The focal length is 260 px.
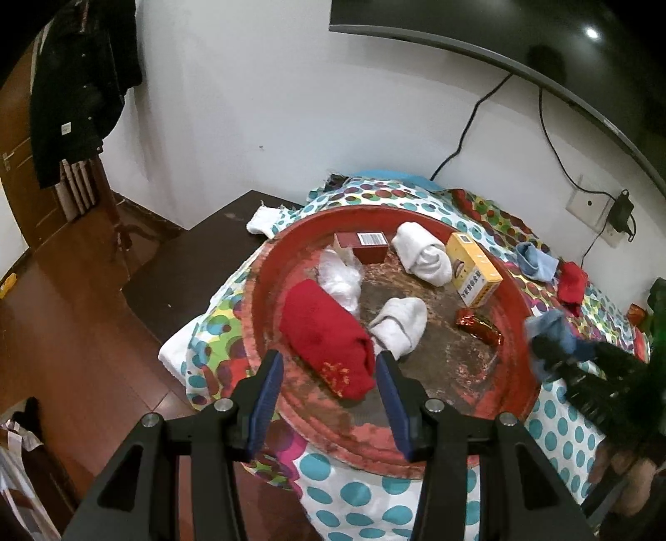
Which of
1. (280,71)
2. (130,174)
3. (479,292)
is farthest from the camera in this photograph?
(130,174)

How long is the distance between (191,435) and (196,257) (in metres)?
0.524

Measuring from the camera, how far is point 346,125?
474 millimetres

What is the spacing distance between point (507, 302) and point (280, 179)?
2.050 ft

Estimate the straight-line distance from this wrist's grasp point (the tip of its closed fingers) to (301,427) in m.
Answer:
0.063

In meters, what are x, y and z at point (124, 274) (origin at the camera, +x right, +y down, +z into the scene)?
(-1.118, -0.062, 1.072)

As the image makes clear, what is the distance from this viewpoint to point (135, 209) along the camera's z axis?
1.358m

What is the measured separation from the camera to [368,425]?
0.187 m

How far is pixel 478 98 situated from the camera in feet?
0.998

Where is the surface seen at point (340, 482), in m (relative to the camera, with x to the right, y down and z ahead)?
(0.010, 0.151, 0.154)

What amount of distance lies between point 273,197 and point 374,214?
442 millimetres

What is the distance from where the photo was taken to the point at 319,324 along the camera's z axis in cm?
18.5

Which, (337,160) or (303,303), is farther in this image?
(337,160)

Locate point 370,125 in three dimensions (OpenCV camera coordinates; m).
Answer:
(0.087, -0.334, 0.452)

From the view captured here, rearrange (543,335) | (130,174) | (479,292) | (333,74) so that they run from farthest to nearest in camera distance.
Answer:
1. (130,174)
2. (333,74)
3. (479,292)
4. (543,335)

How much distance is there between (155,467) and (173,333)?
40.8 cm

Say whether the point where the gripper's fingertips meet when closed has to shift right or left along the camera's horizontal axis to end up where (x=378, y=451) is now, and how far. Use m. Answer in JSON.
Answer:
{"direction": "right", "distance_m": 0.041}

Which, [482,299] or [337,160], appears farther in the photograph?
[337,160]

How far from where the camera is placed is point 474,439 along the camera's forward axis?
60 millimetres

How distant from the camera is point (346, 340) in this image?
173mm

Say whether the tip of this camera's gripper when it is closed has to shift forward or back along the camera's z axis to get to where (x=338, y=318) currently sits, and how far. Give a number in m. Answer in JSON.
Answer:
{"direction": "forward", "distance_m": 0.054}

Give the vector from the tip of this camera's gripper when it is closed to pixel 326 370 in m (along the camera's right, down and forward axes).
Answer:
(-0.001, 0.028, 0.053)

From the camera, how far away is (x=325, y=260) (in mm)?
251

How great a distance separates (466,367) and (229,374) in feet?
0.765

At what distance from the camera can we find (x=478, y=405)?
199mm

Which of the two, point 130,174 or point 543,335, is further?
point 130,174

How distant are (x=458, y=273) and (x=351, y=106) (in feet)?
1.333
